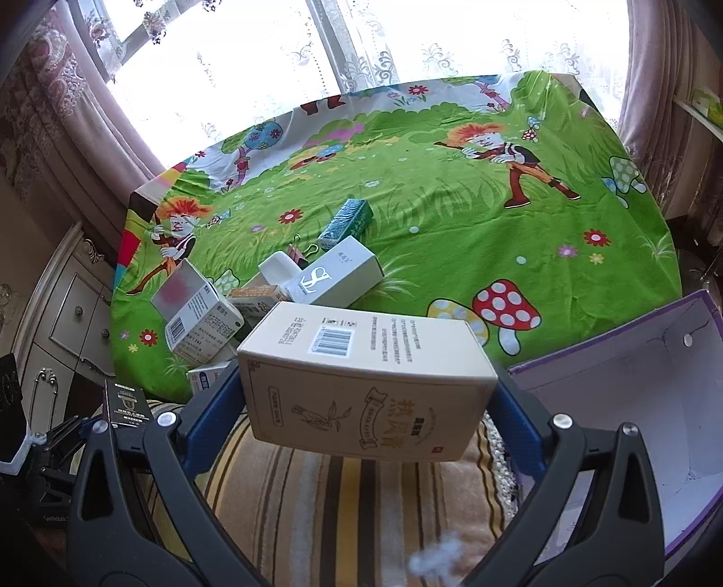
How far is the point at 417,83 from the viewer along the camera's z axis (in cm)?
53.4

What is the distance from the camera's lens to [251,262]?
1.153ft

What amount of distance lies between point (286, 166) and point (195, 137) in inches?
16.04

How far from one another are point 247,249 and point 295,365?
331mm

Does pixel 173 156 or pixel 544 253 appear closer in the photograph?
pixel 544 253

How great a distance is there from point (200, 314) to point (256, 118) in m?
0.680

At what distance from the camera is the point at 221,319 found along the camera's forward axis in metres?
0.223

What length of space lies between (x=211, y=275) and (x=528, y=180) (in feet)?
1.528

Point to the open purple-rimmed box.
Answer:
[633, 407]

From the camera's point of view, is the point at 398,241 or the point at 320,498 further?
the point at 398,241

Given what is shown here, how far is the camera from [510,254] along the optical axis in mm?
252

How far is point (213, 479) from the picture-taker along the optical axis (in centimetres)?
12.4

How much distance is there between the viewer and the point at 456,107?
48.1cm

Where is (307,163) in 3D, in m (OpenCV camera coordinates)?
(-0.116, -0.230, 0.504)

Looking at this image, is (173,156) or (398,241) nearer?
(398,241)

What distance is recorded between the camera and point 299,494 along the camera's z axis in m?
0.115

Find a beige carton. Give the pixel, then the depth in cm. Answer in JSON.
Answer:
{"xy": [362, 379], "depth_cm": 8.8}

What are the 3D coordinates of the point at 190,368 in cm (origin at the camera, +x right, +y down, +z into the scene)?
(-21.2, 10.7, 27.4)

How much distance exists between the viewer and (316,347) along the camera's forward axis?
0.322ft
